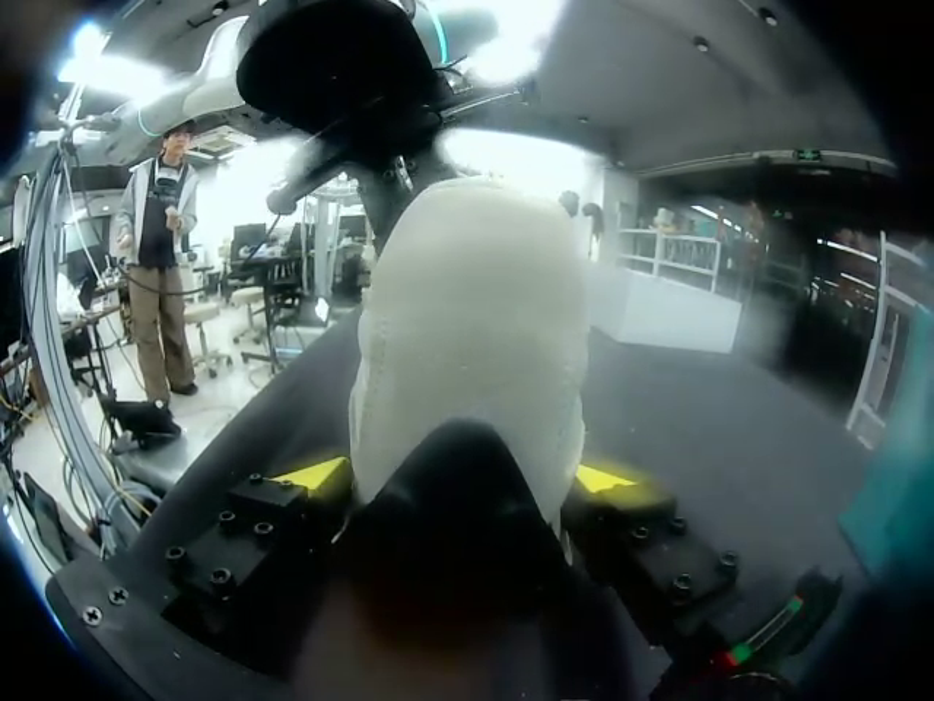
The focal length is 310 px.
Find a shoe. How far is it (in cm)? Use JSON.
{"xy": [469, 322], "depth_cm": 7.4}
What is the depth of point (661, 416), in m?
0.200
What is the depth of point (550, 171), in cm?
411.5
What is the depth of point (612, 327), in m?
0.406
